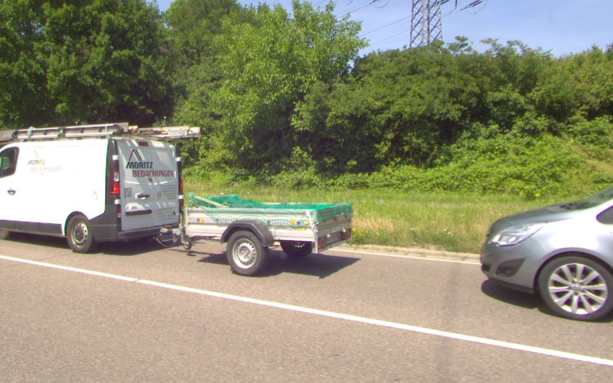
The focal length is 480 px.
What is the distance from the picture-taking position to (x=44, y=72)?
22600mm

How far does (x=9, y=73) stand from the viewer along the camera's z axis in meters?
22.4

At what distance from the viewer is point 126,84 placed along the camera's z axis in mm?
23468

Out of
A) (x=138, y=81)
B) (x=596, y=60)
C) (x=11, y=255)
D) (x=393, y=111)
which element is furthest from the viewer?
(x=138, y=81)

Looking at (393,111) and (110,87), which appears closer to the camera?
(393,111)

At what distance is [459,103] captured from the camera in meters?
19.8

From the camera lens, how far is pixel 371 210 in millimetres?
11154

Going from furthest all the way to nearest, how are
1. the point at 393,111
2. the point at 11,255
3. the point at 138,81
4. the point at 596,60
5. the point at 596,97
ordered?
the point at 138,81
the point at 596,60
the point at 596,97
the point at 393,111
the point at 11,255

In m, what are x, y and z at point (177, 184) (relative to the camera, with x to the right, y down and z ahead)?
(-2.45, -0.12, 8.99)

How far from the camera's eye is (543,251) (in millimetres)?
5262

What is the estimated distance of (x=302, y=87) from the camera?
63.5ft

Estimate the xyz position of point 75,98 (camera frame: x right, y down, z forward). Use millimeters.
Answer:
(-11806, -4532, 23294)

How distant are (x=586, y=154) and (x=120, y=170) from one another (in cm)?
1594

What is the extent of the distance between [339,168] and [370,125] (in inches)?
84.5

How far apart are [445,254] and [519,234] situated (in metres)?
3.11

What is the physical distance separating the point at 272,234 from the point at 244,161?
54.2ft

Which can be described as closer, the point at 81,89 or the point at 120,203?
the point at 120,203

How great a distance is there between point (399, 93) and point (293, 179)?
16.9 feet

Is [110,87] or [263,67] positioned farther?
[110,87]

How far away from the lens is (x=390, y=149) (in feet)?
63.1

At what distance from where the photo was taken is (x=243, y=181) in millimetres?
21670

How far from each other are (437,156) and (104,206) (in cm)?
1379

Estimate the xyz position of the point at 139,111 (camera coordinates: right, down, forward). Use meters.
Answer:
(-9.02, -4.11, 25.08)
